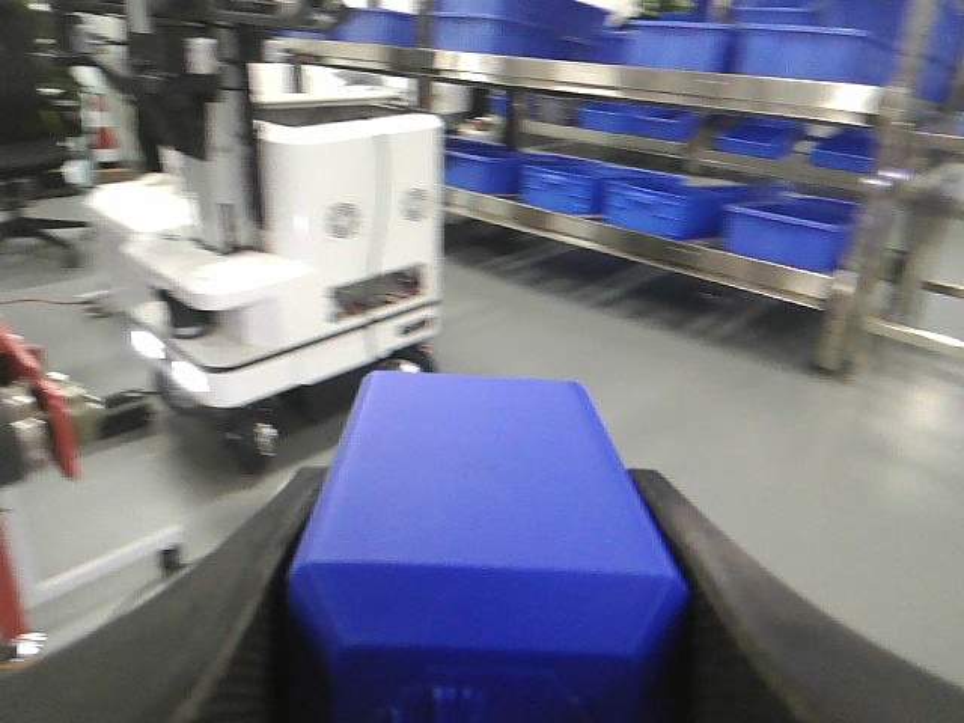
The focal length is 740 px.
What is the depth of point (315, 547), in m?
0.090
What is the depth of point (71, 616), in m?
1.428
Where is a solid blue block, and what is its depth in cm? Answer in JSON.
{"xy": [487, 576], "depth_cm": 8.6}
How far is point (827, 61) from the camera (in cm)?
212.1
